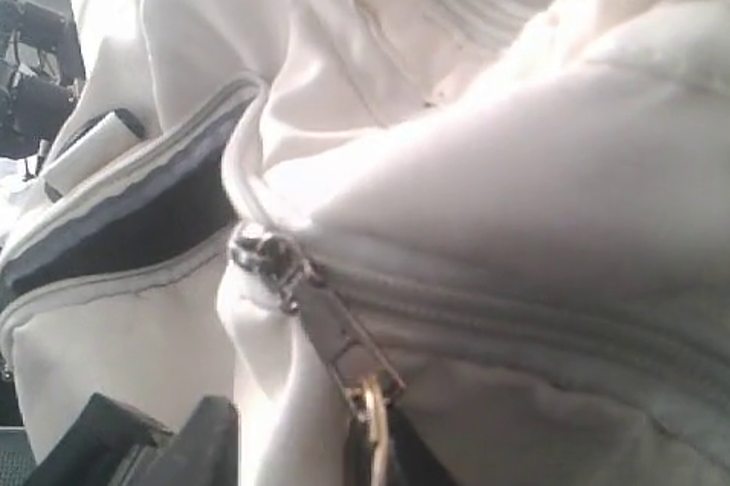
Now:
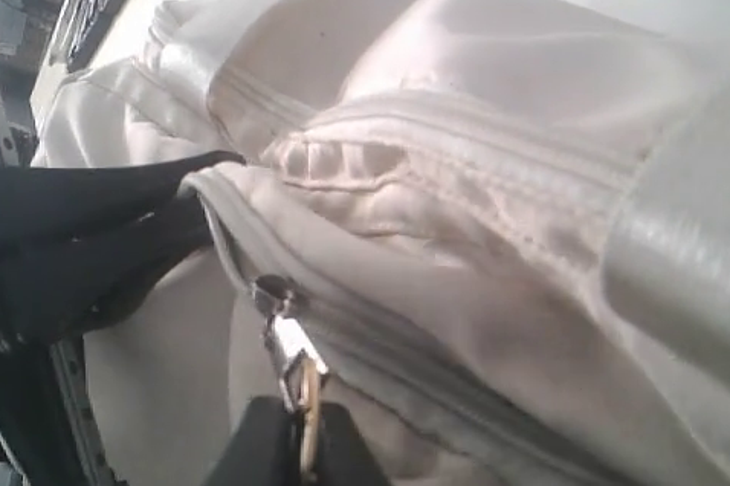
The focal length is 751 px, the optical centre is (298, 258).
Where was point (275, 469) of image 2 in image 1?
on the gripper
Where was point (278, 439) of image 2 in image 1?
on the gripper
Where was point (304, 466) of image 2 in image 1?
on the gripper
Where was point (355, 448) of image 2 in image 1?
on the gripper
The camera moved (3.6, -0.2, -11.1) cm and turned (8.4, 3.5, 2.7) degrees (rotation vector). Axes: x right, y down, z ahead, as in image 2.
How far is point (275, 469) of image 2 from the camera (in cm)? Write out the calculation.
Same point in image 1: it moves with the camera, so can't triangulate
Depth: about 9.3 cm
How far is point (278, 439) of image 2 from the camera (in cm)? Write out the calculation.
Same point in image 1: it moves with the camera, so can't triangulate
Depth: about 10.1 cm
